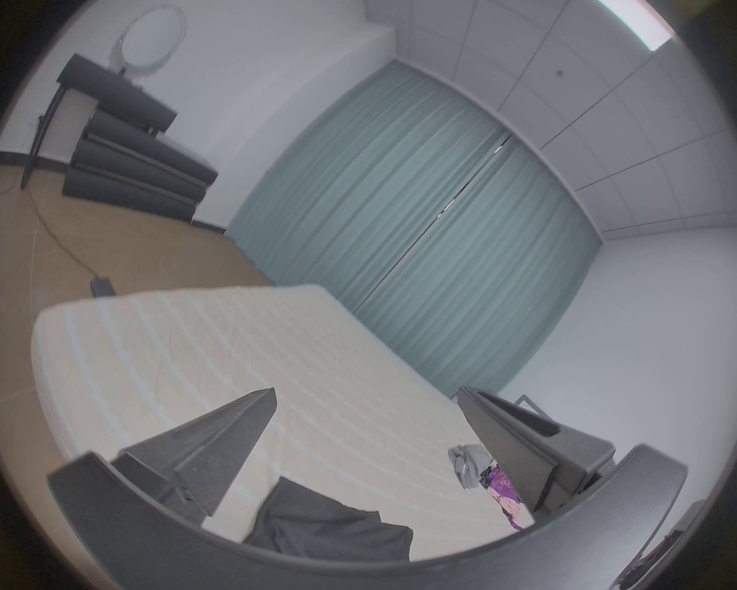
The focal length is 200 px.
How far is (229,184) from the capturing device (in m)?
1.492

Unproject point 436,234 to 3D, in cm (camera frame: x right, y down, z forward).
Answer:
(60.2, -53.5, 165.0)

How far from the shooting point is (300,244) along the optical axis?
1.778m

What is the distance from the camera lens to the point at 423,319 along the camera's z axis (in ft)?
5.675

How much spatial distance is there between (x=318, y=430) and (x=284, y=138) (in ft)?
7.603

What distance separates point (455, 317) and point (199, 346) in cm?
178.2

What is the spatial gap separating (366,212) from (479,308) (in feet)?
4.395

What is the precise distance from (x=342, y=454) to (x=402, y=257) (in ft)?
5.023

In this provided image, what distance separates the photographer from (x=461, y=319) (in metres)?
1.696

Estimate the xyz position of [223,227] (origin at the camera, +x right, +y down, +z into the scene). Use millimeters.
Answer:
(-1544, -730, 1794)

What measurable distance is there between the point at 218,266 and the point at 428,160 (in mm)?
2028

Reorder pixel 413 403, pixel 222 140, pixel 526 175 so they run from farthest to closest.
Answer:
1. pixel 526 175
2. pixel 222 140
3. pixel 413 403

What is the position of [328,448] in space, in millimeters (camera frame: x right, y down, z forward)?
(-90, 348, 380)

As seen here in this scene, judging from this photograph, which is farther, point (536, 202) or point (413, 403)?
point (536, 202)

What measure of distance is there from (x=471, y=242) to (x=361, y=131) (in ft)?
4.950

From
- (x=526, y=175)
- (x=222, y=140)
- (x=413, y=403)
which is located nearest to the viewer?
(x=413, y=403)

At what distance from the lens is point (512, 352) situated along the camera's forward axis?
1.673 m

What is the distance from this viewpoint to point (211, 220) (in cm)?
159.1

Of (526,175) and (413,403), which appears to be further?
(526,175)

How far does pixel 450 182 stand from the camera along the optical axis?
1.590 meters

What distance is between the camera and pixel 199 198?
1333 mm

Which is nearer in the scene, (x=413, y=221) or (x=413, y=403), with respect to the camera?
(x=413, y=403)

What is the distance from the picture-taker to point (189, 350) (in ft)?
1.024
